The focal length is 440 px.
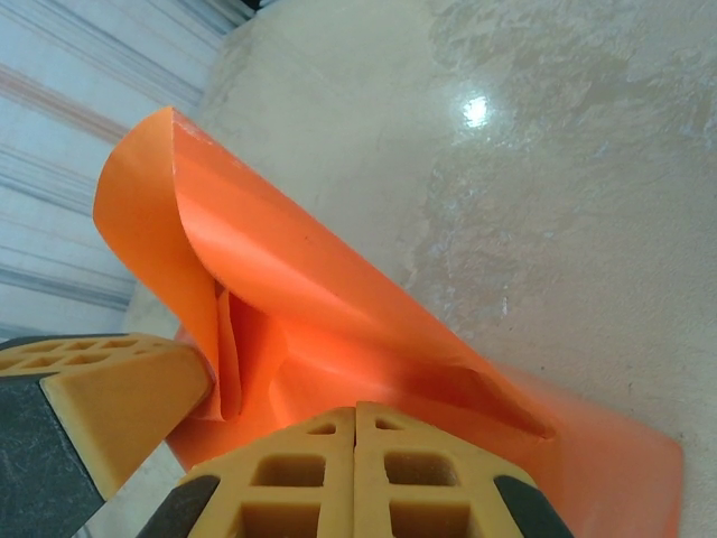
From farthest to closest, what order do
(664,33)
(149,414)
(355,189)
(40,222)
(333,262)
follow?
(40,222), (355,189), (664,33), (149,414), (333,262)

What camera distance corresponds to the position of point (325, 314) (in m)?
0.09

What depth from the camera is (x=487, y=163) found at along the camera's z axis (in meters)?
0.28

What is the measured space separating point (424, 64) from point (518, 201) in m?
0.16

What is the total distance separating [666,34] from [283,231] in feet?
0.85

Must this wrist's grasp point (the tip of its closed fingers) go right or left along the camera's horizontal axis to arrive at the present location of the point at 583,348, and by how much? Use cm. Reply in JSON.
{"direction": "right", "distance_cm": 11.0}

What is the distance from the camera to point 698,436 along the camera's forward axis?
0.18m

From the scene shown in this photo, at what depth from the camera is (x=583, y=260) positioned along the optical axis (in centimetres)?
22.7

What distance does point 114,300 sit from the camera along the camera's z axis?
0.65 m

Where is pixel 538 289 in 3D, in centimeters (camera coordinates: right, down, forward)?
(9.9, 1.3, 23.8)

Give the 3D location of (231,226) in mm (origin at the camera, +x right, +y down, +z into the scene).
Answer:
(-23, -7, 82)

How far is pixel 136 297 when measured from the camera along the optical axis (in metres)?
0.63

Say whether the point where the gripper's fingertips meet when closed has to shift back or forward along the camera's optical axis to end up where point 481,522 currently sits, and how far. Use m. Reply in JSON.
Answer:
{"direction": "back", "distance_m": 0.039}

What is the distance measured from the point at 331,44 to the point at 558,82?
279 millimetres

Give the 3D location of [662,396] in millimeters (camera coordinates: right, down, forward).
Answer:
(132, 56, 188)

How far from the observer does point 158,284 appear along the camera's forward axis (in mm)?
118

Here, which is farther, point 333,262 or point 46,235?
point 46,235

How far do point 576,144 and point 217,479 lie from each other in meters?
0.26

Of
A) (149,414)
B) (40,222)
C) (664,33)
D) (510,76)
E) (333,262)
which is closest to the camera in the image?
(333,262)

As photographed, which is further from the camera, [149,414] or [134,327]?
[134,327]

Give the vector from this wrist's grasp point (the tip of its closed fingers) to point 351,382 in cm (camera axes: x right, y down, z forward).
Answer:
(-0.2, -0.7, 0.8)

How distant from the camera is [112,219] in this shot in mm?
110

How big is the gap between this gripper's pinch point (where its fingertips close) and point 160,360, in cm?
6.5

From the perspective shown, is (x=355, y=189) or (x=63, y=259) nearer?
(x=355, y=189)

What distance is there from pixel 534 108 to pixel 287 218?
0.796ft

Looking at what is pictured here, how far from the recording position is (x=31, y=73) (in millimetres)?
545

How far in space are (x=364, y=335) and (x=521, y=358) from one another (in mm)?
173
